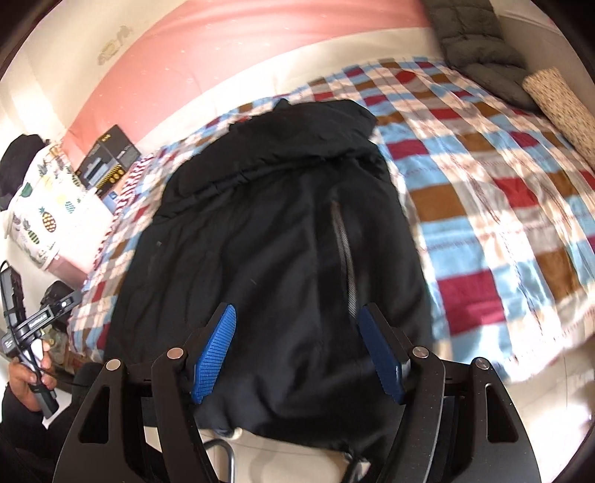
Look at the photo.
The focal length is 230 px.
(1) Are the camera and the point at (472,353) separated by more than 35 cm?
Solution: No.
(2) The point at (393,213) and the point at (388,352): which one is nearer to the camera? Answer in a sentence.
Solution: The point at (388,352) is nearer the lens.
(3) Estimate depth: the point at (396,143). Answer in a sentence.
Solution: Its depth is about 37.0 cm.
